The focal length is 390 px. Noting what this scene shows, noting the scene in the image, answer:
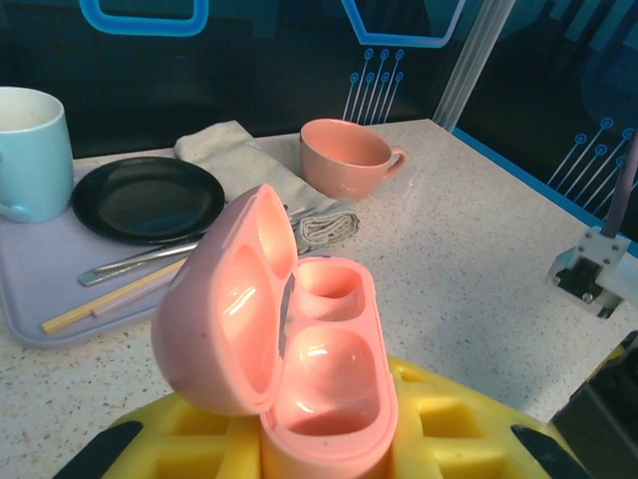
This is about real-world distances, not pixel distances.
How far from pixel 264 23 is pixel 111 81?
0.665 feet

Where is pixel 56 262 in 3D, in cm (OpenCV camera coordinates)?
(-23.5, 2.1, 34.3)

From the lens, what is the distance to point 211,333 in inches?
2.12

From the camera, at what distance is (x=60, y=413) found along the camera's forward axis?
10.22 inches

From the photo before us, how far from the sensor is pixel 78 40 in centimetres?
39.7

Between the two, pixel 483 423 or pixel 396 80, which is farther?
pixel 396 80

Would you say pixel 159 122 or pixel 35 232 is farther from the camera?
pixel 159 122

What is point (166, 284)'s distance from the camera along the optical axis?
13.94 inches

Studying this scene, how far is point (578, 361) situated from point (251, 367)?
450 millimetres

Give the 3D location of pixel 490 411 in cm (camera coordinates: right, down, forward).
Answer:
(2.9, 2.9, 6.5)

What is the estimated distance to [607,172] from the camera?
0.640m

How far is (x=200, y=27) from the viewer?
456 millimetres

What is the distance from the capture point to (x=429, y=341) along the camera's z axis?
0.375 m

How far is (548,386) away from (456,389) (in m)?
0.369

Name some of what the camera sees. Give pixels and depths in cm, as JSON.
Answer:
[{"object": "pink case", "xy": [310, 379], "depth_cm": 7.0}]

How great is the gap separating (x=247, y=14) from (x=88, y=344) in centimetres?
41.3

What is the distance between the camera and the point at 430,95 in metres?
0.786

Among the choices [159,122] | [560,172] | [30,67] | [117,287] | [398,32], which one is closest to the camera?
[117,287]
